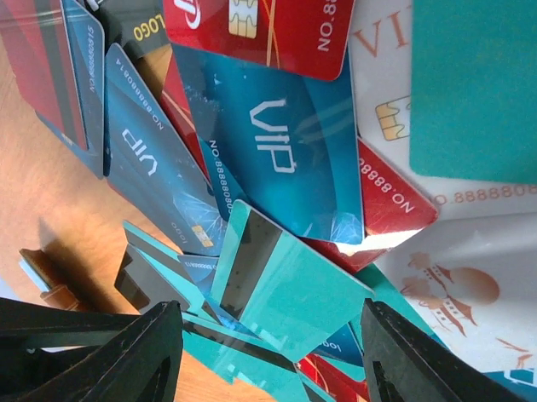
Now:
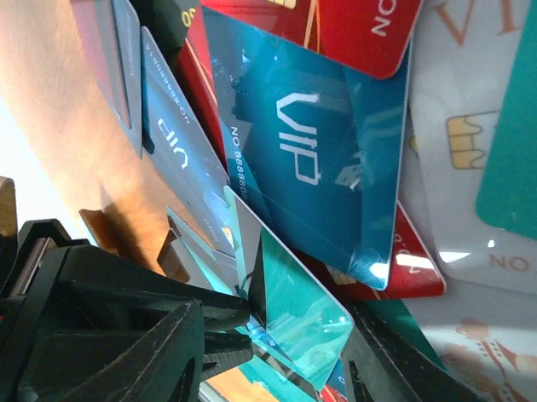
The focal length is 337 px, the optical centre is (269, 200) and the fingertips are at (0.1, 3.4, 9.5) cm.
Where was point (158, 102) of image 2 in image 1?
[124, 113]
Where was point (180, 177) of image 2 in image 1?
[145, 186]
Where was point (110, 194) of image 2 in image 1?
[52, 229]
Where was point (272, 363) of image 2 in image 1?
[249, 350]
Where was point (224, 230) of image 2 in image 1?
[195, 229]
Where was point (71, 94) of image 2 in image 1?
out of view
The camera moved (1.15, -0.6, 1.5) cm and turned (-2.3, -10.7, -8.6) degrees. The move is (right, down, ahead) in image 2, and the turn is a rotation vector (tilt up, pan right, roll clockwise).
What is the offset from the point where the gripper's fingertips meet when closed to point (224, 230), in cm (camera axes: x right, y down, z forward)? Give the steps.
Same point in image 1: (195, 229)
Lens distortion: small
Without the rotation = (195, 229) rotated by (2.3, 10.7, 8.6) degrees = (257, 208)
Disparity in x = 257 - 224 = 33 px
Pixels from centre = 257 - 269 = -12 px
Depth = (focal length * move right - pixels from centre * move ahead) / disparity = (337 * 1.15 - (-12) * 1.5) / 33 = (387.55 - (-18)) / 33 = 405.55 / 33 = 12.3 cm
Right of the camera = (x - centre x) * depth / focal length = (224 - 269) * 12.3 / 337 = -1.6 cm
Down from the camera = (y - centre y) * depth / focal length = (230 - 200) * 12.3 / 337 = 1.1 cm
From the fingertips = (right, down, depth) - fingertips = (-1.6, 1.1, 12.3) - (0.1, 3.4, 9.5) = (-1.7, -2.3, 2.8) cm
Between the fingers? no
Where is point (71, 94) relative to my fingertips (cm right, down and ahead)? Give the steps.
Same point in image 1: out of view, so can't triangulate
Depth ≈ 23.4 cm
Right of the camera ≈ -14.0 cm
Down from the camera ≈ -7.4 cm
From the fingertips = (right, down, depth) - fingertips = (-14.0, -7.4, 23.4) - (0.1, 3.4, 9.5) = (-14.1, -10.8, 13.9) cm
Between the fingers? no
